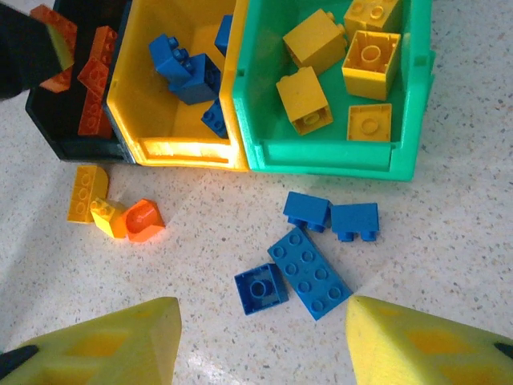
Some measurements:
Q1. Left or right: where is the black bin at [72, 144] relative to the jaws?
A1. left

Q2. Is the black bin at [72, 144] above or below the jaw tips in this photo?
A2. above

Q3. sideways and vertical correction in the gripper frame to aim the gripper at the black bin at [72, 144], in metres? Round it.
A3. 0.20 to the left and 0.03 down

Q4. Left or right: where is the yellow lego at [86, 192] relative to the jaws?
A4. left

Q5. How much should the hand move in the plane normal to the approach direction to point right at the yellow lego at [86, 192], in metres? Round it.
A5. 0.19 to the left and 0.08 down

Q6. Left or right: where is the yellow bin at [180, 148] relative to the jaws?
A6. left

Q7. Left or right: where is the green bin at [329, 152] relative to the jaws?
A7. right

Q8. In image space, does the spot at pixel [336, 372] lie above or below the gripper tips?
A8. below

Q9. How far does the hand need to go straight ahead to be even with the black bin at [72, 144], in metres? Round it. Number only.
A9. 0.25

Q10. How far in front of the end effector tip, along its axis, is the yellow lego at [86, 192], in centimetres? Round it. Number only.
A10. 24

